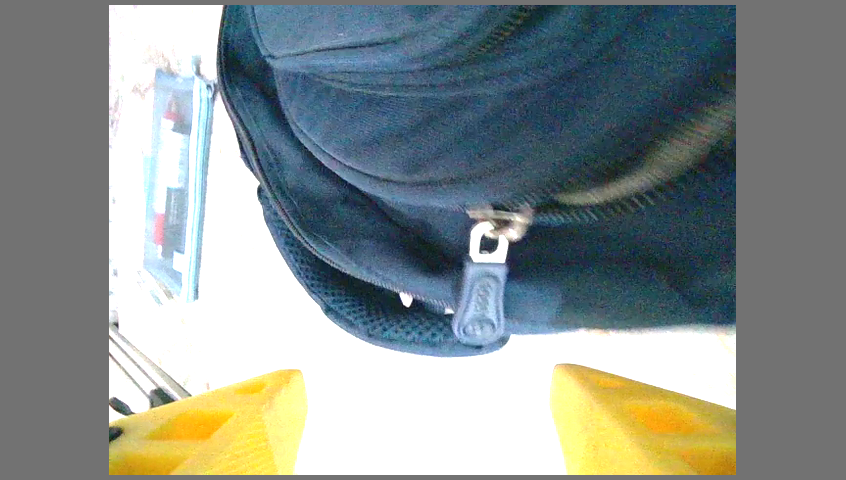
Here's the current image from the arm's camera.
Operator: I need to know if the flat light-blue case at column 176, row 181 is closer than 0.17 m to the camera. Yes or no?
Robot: No
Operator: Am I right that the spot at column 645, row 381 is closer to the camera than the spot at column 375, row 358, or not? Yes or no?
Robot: Yes
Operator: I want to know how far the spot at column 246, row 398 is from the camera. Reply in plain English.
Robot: The camera is 0.075 m from the spot at column 246, row 398.
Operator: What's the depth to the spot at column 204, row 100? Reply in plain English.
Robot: The depth is 0.350 m.
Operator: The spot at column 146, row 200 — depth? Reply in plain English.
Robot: Roughly 0.437 m.
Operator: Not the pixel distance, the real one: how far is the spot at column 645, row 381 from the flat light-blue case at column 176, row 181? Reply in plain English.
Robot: Roughly 0.430 m in a straight line.
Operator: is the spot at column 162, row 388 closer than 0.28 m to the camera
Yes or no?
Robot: No
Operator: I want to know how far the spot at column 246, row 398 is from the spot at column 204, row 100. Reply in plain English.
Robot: I'd say 0.360 m.
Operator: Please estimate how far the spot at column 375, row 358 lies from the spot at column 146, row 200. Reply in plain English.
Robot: Estimated: 0.367 m.
